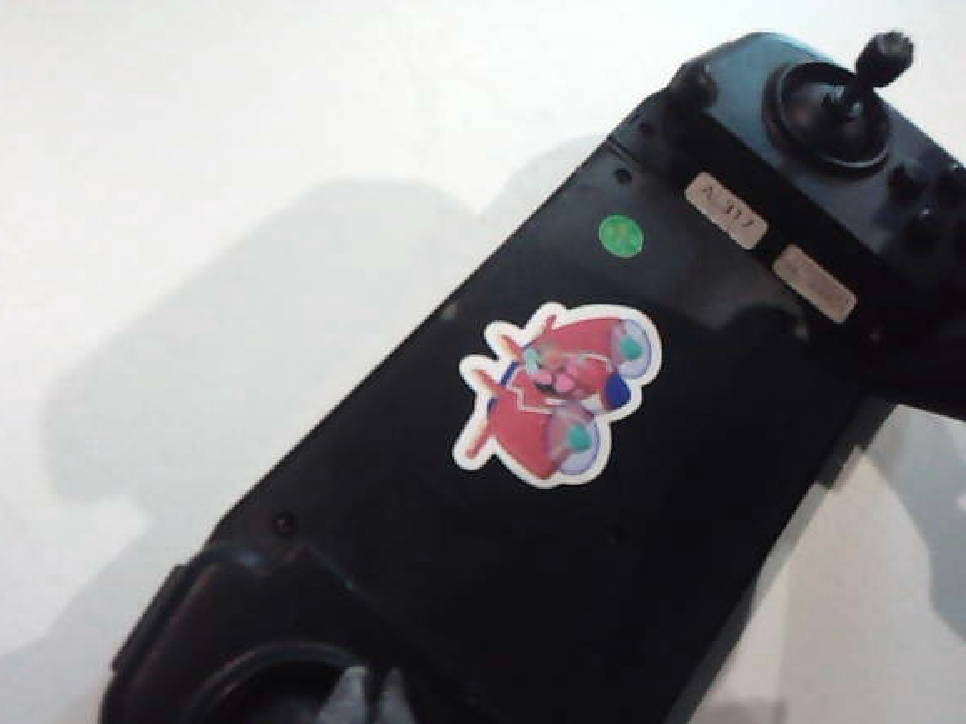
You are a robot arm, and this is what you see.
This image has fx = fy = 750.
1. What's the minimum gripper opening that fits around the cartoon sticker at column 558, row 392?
3.5 centimetres
